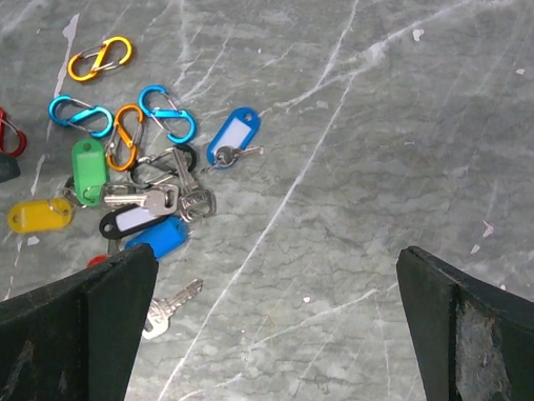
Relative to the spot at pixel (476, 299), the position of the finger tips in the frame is higher.
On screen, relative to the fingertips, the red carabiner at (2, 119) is higher.
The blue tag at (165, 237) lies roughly 15.9 cm from the fingertips.
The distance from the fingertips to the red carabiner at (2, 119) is 28.0 cm.
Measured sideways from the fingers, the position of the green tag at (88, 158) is 14.4 cm left.
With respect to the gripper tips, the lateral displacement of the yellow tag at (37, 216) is 18.1 cm left.
